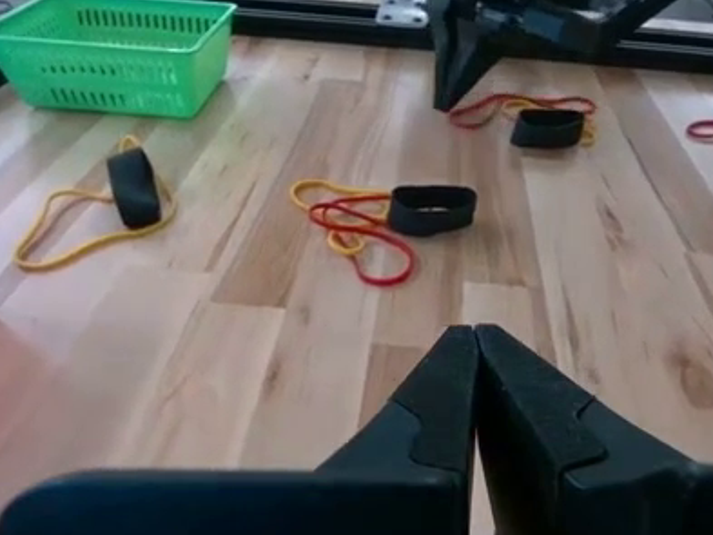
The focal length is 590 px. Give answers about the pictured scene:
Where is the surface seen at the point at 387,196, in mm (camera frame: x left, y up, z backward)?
(-20, 44, -367)

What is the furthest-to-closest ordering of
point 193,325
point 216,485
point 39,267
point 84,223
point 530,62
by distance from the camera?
point 530,62 > point 84,223 > point 39,267 > point 193,325 > point 216,485

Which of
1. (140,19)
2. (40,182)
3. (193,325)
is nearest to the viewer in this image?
(193,325)

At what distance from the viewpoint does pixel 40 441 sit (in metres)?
0.243

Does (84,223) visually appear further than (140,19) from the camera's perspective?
No

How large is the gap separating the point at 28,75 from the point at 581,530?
0.487 m

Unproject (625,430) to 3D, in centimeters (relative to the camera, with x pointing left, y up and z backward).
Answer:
(-3.0, -1.8, -6.3)

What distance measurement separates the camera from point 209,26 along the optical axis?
19.60 inches

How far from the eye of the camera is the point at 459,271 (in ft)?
1.043

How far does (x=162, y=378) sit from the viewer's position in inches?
10.43

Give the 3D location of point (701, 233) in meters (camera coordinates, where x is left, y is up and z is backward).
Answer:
(-0.217, 0.021, -0.345)

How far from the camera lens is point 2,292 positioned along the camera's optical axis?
1.011ft

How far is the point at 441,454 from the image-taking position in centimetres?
6.1

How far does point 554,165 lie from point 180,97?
274mm

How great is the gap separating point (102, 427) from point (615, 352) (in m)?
0.227

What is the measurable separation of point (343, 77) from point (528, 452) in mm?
490

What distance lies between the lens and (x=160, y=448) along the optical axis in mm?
239

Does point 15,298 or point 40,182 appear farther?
point 40,182

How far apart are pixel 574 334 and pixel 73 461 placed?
0.726 ft

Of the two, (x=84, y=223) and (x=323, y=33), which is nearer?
(x=84, y=223)

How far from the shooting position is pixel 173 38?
0.509 m

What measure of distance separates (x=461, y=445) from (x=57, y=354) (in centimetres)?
25.7

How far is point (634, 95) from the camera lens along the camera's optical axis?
1.654 ft
